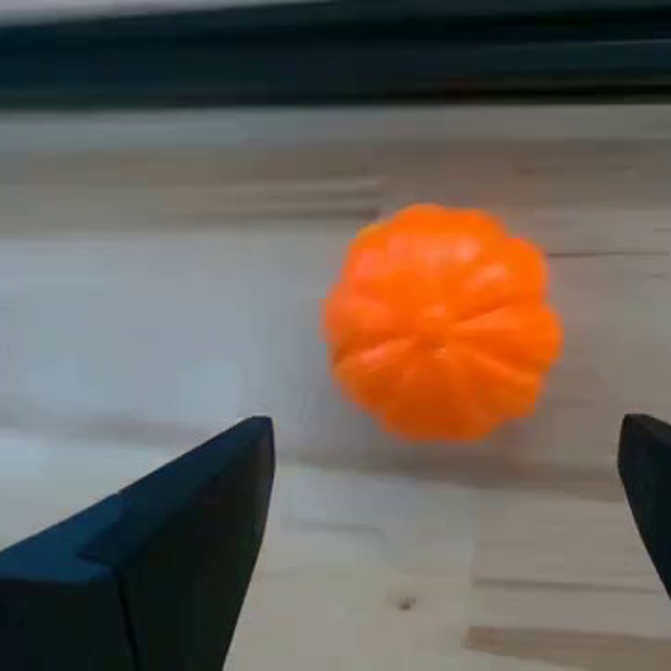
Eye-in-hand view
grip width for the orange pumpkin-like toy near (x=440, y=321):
0.05 meters
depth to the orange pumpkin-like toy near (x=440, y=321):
0.12 meters
